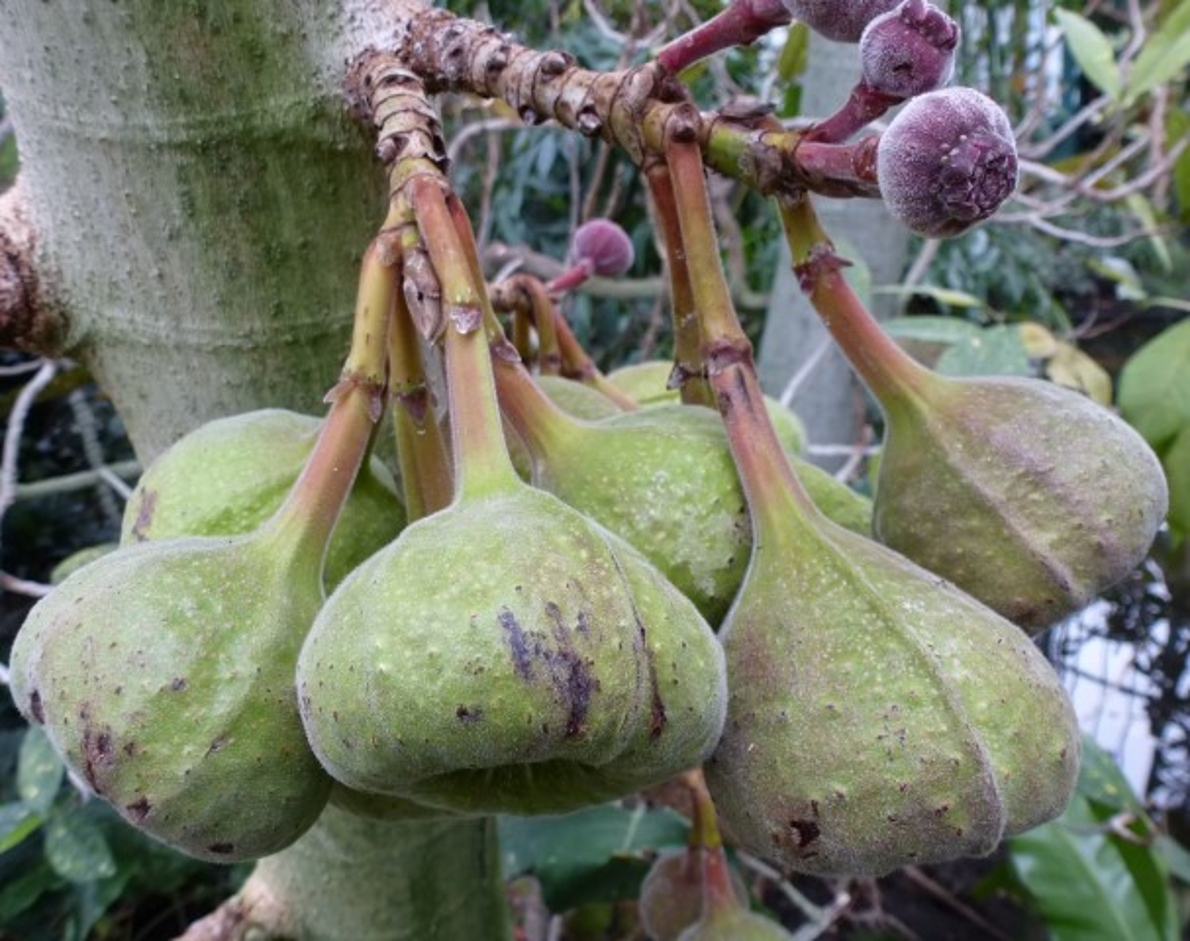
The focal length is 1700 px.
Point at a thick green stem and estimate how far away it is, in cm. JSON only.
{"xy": [679, 291], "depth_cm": 29.9}
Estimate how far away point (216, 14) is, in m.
0.28
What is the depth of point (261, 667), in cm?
25.5
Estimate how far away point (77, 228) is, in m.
0.30
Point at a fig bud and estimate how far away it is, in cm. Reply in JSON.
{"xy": [947, 161], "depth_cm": 23.3}
